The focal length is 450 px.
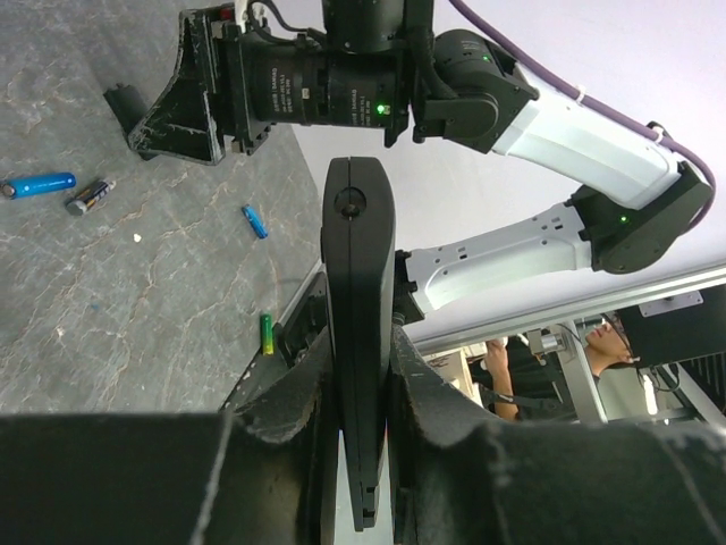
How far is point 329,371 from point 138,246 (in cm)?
28.1

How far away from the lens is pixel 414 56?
295 millimetres

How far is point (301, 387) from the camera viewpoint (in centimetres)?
9.1

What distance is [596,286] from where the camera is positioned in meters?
0.831

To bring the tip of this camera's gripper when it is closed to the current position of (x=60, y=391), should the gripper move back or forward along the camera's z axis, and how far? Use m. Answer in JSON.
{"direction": "forward", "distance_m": 0.091}

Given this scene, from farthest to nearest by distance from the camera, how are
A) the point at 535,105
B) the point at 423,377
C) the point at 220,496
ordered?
the point at 535,105 → the point at 423,377 → the point at 220,496

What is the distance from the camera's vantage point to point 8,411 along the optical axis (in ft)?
0.702

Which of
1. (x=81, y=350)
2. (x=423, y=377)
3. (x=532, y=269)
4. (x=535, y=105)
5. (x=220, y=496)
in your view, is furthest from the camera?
(x=532, y=269)

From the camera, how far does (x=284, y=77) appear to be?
1.013 feet

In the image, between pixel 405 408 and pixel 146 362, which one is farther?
pixel 146 362

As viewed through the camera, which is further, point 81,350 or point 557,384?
point 557,384

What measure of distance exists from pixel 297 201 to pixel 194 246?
28.8cm

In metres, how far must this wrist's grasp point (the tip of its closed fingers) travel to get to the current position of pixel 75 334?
0.203

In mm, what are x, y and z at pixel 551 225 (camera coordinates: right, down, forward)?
(196, -52, 478)

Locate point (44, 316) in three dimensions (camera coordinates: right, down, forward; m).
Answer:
(-0.180, 0.024, 0.244)

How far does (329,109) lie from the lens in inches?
12.55

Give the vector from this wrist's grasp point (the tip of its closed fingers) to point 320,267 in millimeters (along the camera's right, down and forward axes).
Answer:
(-73, -29, 527)

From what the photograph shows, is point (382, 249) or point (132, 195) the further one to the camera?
point (132, 195)

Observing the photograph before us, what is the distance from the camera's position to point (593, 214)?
0.458 metres

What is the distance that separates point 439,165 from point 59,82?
23.22 inches

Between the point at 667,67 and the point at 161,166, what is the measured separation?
743 mm

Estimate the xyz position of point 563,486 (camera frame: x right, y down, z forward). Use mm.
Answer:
(13, 14, 30)

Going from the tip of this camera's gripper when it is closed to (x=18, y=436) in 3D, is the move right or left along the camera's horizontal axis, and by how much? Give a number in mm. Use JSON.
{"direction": "left", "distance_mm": 23}

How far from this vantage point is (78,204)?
27.5 cm

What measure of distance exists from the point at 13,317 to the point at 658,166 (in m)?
0.479

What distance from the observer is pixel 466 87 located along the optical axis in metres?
0.307

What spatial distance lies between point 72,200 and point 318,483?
0.290m
